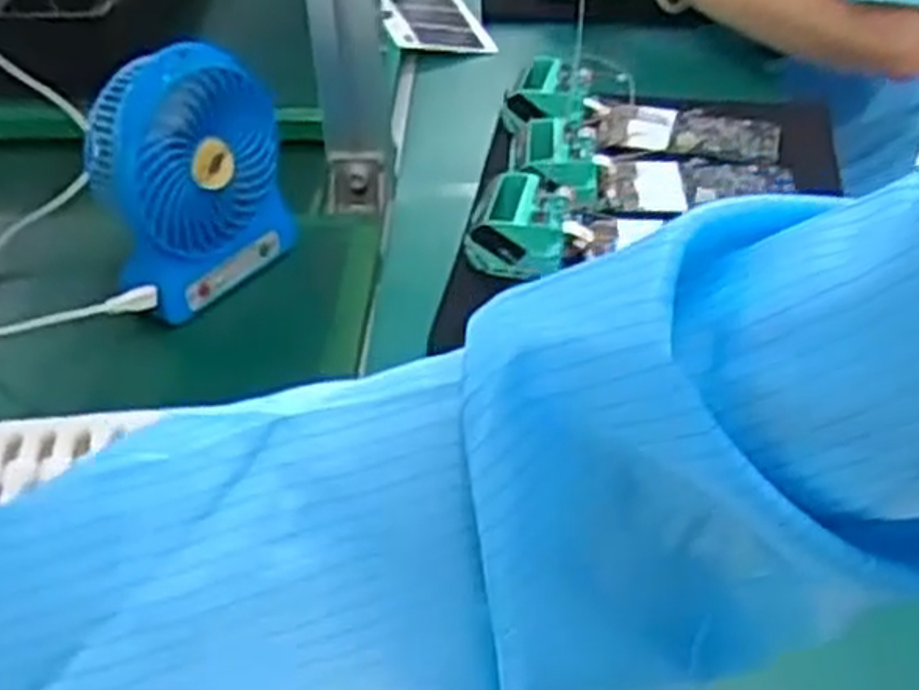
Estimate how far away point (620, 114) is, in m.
0.77
